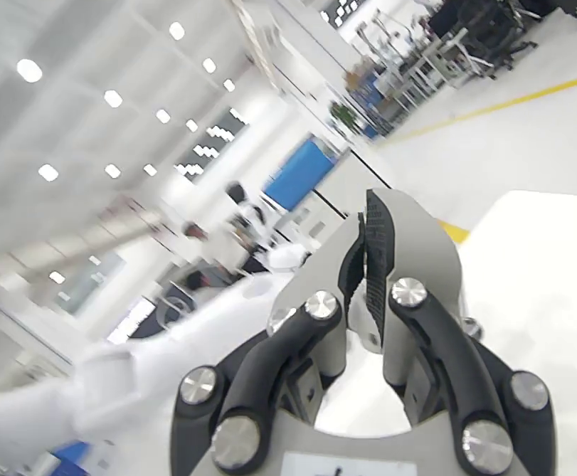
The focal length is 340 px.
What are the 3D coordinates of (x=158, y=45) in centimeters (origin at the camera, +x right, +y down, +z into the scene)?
(-173.5, -257.0, 459.1)

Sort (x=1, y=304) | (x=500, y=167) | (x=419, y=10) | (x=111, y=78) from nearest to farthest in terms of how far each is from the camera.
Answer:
(x=500, y=167), (x=111, y=78), (x=1, y=304), (x=419, y=10)

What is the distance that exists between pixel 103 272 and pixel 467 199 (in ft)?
20.45

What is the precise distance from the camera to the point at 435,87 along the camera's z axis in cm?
582.0

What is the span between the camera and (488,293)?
1.515 ft

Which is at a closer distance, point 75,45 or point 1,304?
point 75,45

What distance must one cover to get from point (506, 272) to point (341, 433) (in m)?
0.38

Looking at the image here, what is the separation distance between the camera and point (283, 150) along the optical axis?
6.80 metres

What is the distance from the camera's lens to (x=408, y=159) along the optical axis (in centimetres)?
444.7

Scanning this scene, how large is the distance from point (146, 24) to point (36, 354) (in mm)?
4526

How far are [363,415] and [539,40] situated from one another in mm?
4785

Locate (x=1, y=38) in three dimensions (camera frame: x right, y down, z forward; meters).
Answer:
(-2.468, -1.696, 2.975)

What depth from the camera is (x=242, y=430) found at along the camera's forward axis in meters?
0.07

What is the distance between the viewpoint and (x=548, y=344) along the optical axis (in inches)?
12.94

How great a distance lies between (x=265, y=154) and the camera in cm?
678.6

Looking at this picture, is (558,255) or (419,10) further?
(419,10)

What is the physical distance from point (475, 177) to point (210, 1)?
175.70 inches

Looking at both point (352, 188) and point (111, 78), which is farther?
point (111, 78)

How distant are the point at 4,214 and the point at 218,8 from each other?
403.5 cm

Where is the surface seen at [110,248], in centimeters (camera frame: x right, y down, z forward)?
(-303.2, 18.0, 635.1)

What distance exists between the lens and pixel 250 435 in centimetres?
6.6

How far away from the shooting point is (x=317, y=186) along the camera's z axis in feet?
7.68

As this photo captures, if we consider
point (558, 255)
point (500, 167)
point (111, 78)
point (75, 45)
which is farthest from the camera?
point (111, 78)
